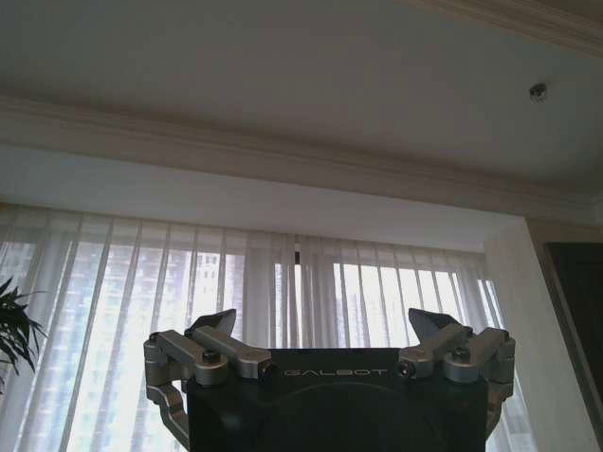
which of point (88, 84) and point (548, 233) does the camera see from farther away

Point (548, 233)

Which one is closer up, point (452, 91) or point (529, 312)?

Point (452, 91)

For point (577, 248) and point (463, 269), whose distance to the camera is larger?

Point (463, 269)

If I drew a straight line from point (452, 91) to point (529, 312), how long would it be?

~1.50 meters

